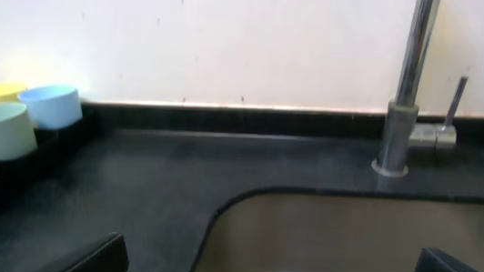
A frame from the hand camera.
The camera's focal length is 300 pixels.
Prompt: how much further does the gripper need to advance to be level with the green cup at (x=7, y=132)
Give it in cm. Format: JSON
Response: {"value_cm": 26.5}

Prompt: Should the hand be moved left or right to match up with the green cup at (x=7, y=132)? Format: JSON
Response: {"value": "left"}

